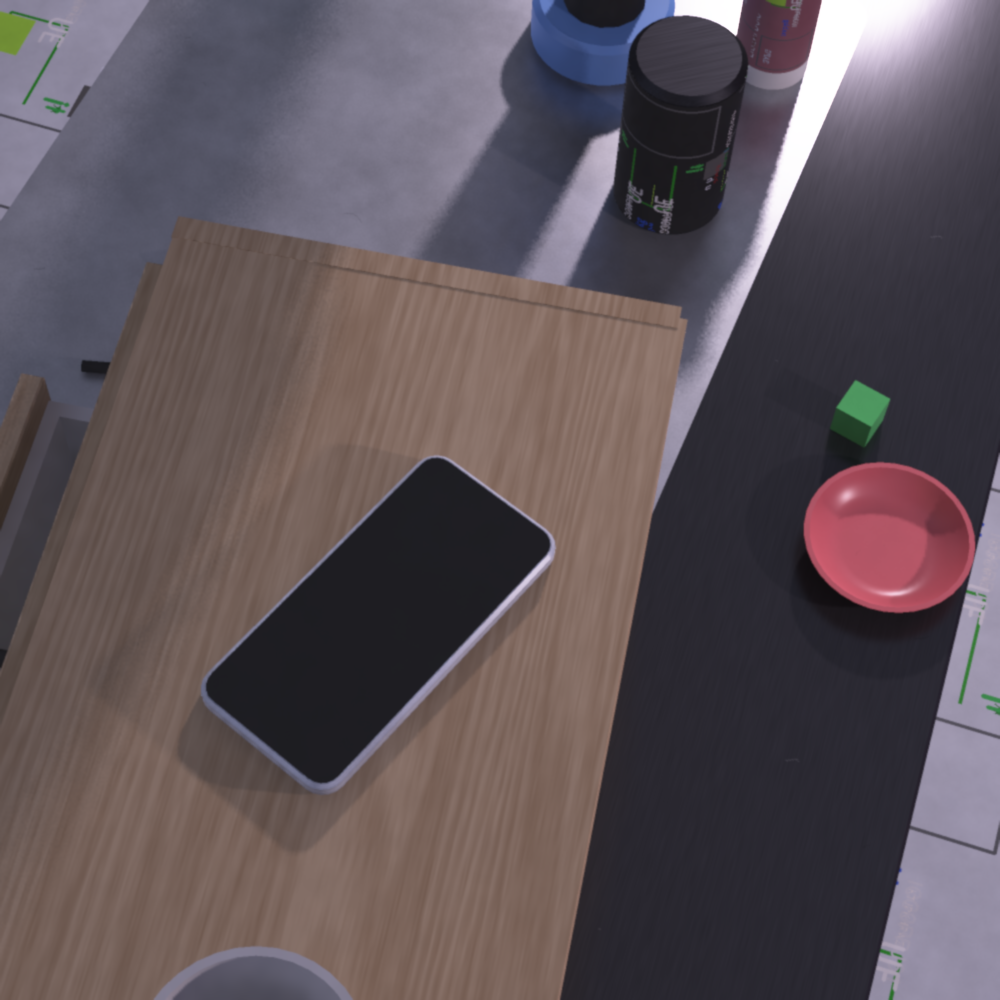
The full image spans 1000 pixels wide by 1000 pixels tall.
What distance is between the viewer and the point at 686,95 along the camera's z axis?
112.3cm

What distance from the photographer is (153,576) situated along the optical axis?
0.831 meters

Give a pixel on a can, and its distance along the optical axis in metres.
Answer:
[678,123], 1.137 metres

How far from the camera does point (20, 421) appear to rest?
101.8 centimetres

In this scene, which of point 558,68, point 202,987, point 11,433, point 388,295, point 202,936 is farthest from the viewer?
point 558,68

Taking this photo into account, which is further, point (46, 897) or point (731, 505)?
point (731, 505)

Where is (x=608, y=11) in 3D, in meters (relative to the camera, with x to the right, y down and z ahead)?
(0.065, -0.294, 1.249)

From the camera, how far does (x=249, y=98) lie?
127.1 cm

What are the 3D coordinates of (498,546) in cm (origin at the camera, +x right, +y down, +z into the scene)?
(-0.1, 1.9, 83.3)

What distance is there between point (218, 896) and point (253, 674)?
8.7cm

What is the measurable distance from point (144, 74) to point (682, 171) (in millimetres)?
348

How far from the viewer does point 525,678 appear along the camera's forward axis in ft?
2.669

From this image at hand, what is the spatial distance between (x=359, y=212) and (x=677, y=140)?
20.1cm

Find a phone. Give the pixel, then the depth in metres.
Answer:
(377, 624), 0.814 metres

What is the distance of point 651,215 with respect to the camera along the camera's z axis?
3.973ft

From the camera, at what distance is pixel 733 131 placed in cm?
116.8

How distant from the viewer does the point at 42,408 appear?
1038mm

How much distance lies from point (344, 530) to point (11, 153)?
4.757ft

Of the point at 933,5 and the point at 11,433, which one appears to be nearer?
the point at 11,433
